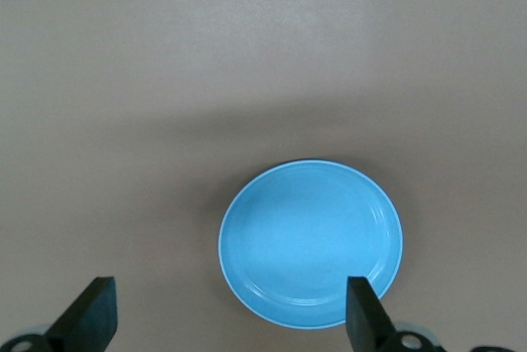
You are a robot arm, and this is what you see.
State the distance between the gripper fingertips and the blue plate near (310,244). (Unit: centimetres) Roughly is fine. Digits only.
29
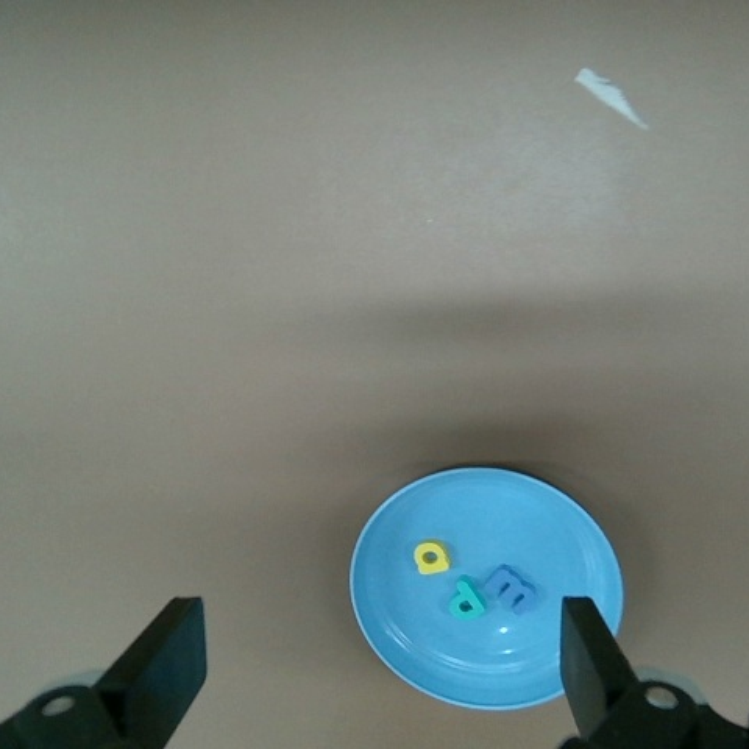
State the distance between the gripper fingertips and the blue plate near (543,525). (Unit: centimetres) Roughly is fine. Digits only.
29
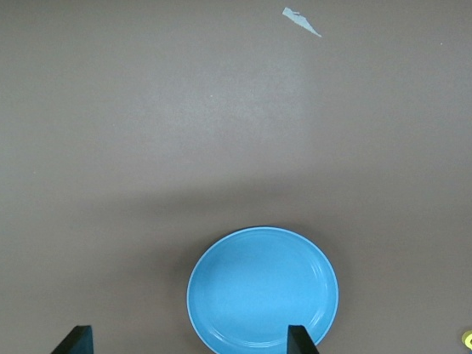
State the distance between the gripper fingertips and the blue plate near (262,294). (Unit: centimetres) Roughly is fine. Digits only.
30
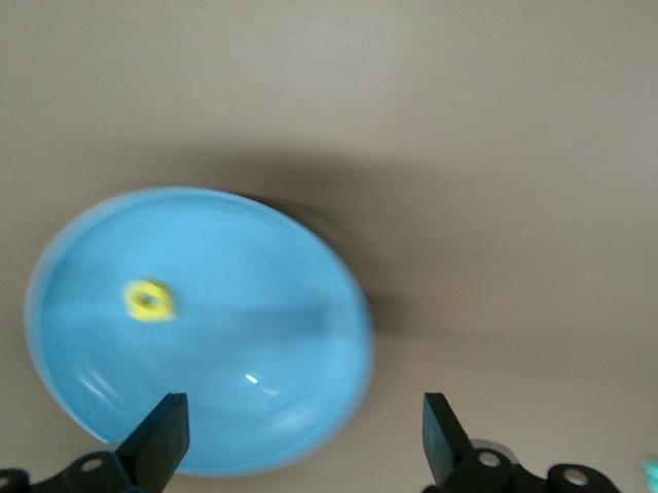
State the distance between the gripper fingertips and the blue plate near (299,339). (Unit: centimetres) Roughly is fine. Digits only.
9
